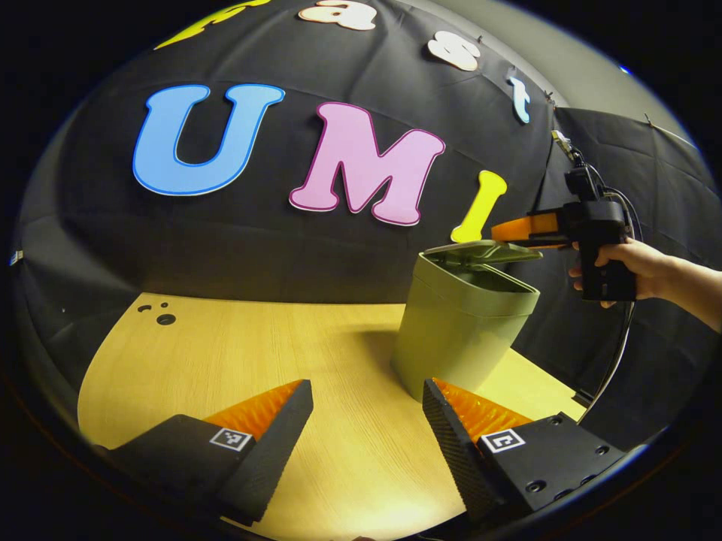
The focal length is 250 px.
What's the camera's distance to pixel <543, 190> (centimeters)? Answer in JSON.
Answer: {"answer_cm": 76.5}
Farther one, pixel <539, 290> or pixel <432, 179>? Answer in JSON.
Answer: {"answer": "pixel <539, 290>"}
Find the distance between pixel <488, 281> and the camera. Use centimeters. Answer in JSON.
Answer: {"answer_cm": 49.1}
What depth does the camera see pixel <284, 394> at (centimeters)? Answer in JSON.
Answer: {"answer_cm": 11.5}
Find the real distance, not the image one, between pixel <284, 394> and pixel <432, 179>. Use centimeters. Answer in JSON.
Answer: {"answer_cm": 64.4}
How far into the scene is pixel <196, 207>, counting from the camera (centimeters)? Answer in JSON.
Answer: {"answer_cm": 41.5}
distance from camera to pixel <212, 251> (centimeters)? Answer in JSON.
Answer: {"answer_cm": 49.4}
